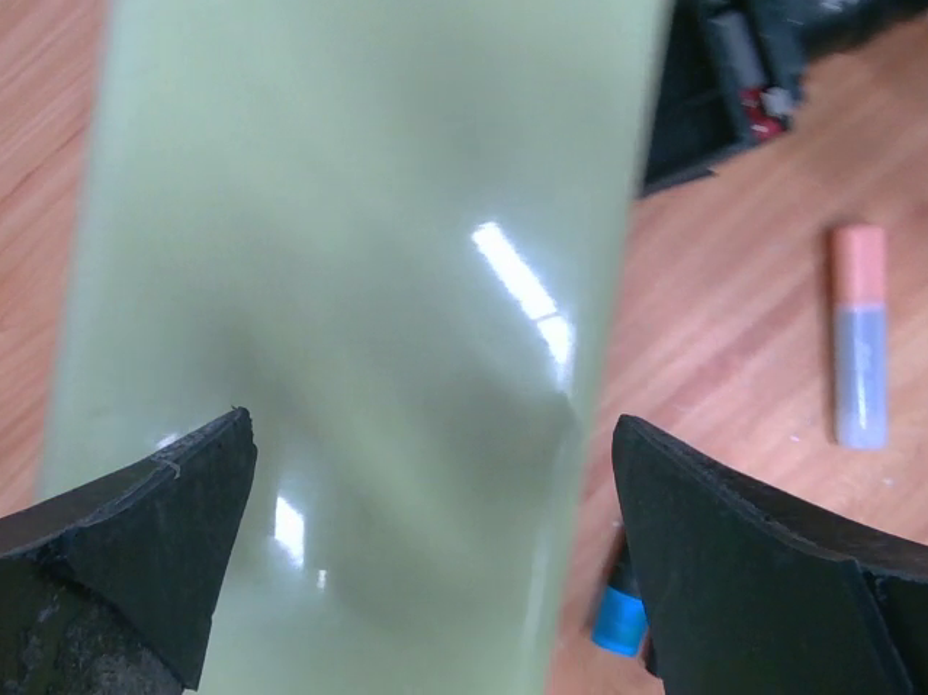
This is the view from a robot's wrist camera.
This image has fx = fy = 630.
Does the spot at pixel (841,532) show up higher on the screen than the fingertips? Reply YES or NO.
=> NO
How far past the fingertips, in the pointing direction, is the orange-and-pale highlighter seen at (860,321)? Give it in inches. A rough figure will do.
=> Approx. 5 inches
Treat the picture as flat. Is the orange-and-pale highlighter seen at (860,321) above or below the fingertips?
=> Above
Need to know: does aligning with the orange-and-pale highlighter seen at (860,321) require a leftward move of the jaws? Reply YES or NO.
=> NO
